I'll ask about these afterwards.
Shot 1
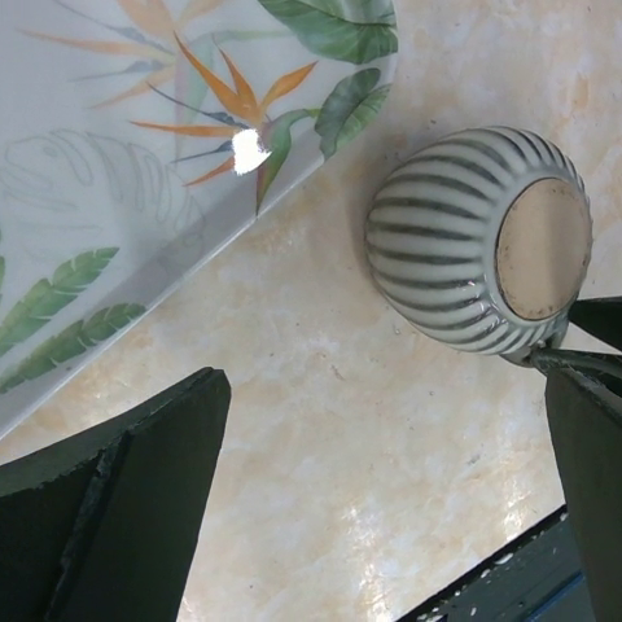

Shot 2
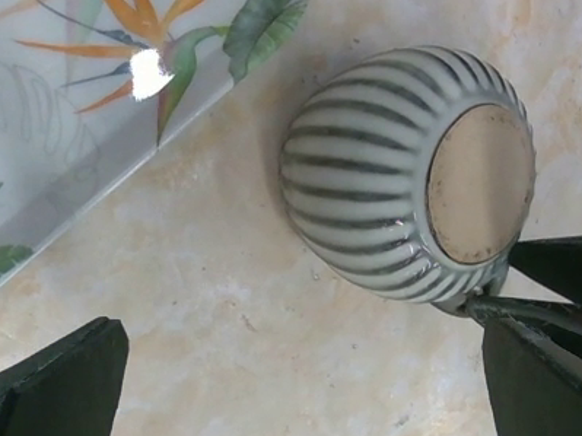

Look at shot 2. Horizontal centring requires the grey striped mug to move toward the left.
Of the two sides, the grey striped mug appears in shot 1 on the right.
